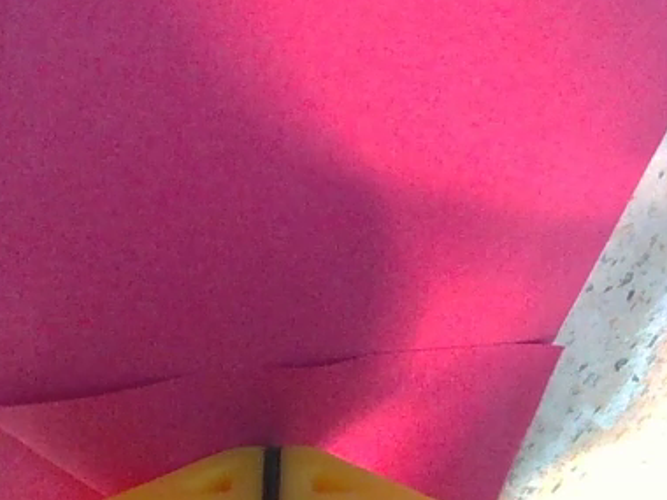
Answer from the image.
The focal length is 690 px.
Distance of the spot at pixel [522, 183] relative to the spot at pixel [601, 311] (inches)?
Roughly 1.8 inches.
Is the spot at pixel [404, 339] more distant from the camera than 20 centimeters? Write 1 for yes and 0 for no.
0
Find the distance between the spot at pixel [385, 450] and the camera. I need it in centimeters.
Roughly 11.0 centimeters.
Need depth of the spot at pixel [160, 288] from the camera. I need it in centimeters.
Roughly 7.0 centimeters.
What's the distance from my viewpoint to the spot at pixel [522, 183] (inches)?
Roughly 3.8 inches.
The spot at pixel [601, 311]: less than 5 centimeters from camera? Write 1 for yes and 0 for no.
0
